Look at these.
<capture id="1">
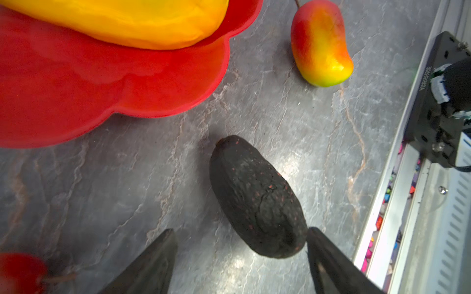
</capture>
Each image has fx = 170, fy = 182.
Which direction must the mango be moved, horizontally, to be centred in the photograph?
left
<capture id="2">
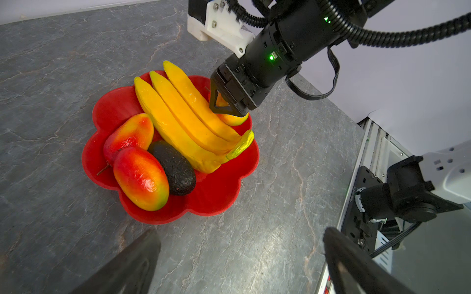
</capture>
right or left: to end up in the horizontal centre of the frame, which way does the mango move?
right
